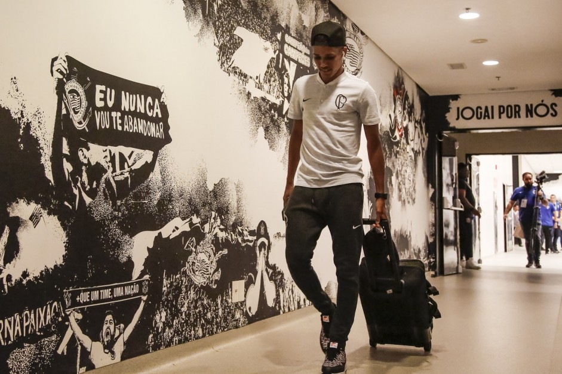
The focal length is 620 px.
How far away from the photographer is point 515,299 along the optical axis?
5.37 meters

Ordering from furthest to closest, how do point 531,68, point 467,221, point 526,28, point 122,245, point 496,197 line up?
point 496,197 → point 467,221 → point 531,68 → point 526,28 → point 122,245

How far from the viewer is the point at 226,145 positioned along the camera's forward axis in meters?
3.43

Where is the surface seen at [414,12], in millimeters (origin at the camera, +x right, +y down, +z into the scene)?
(1145, -1504, 5309)

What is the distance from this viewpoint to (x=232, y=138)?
349cm

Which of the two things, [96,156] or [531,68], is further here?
[531,68]

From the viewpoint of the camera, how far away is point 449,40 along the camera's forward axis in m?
6.16

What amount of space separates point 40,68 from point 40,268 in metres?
0.71

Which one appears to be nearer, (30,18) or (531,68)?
(30,18)

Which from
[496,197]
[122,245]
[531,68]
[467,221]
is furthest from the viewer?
[496,197]

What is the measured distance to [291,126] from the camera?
14.1ft

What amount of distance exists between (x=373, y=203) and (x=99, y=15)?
3950 millimetres

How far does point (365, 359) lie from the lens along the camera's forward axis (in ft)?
9.29

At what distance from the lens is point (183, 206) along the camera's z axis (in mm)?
3006

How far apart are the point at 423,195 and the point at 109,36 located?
627 cm

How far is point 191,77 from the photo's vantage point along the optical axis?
3113mm

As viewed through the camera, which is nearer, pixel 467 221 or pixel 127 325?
pixel 127 325

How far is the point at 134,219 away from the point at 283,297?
1.63 meters

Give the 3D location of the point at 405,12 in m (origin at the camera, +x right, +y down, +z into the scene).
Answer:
(1.07, -1.50, 5.31)

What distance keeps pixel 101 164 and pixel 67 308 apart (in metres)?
0.58

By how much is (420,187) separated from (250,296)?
16.0ft

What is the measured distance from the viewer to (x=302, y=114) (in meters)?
2.63

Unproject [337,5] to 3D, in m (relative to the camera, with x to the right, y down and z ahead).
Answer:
(0.47, -1.52, 5.14)
